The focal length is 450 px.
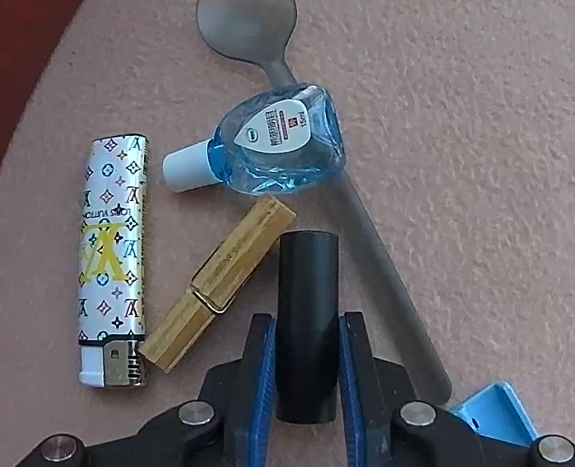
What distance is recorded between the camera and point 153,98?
155 mm

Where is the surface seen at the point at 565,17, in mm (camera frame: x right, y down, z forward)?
(115, -88, 145)

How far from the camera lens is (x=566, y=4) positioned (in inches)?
5.74

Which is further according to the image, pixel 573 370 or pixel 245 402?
pixel 573 370

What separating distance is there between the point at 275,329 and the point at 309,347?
10 mm

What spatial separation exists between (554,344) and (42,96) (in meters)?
0.212

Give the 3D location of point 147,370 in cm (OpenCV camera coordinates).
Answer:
(-4.4, 4.4, 13.4)

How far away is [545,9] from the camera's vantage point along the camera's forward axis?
14.6 cm

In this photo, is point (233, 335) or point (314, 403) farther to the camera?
point (233, 335)

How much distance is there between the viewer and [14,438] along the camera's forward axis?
134mm

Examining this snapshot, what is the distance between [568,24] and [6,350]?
0.255m

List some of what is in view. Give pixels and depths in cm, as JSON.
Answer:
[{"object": "grey metal spoon", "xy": [248, 9], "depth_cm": 14.6}, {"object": "pink felt mat", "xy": [524, 142], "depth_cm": 13.6}, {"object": "short black tube", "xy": [307, 324], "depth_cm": 11.4}, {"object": "glossy patterned lighter", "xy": [110, 258], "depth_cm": 13.2}, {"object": "wooden clothespin", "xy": [215, 282], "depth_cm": 12.7}]

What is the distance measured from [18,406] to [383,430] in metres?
0.134

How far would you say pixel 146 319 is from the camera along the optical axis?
138 mm

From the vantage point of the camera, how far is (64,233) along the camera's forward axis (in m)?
0.148

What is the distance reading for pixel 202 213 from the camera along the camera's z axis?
0.470 ft

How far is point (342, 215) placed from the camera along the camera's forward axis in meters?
0.138
